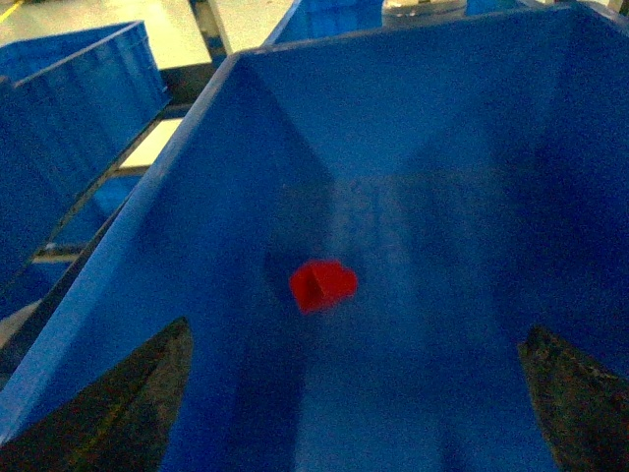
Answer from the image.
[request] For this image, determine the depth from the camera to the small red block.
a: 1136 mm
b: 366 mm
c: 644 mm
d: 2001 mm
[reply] b: 366 mm
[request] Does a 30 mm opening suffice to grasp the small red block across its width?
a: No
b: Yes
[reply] a: No
